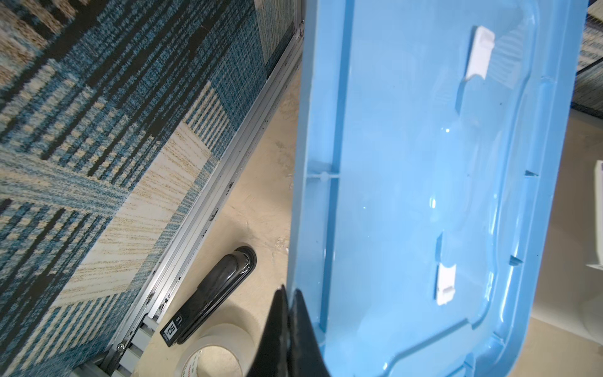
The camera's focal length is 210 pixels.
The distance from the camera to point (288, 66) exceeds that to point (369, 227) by 33.5 cm.
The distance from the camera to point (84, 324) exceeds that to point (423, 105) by 17.4 cm.
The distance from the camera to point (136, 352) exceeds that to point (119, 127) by 10.4 cm.
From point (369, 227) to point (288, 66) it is 42.3 cm.
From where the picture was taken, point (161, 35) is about 22.4 cm away.
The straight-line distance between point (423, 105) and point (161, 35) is 25.9 cm.
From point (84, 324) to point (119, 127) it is 27.3 cm.
